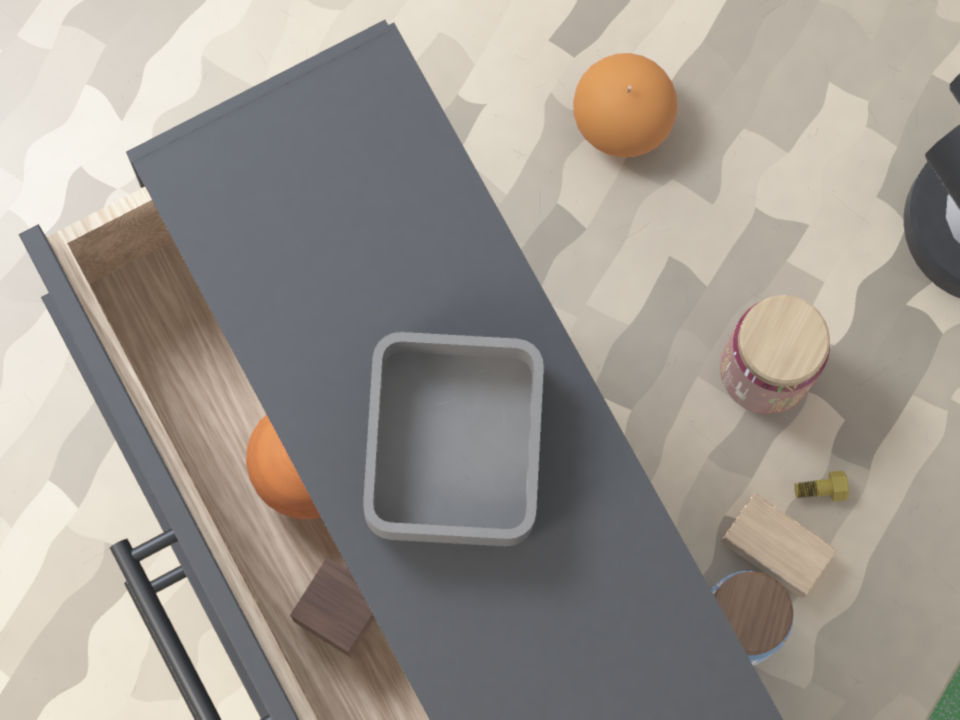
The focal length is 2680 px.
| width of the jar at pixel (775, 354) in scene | 0.06 metres |
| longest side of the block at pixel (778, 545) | 0.07 metres |
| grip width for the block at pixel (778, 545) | 0.04 metres |
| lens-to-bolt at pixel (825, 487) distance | 1.90 metres |
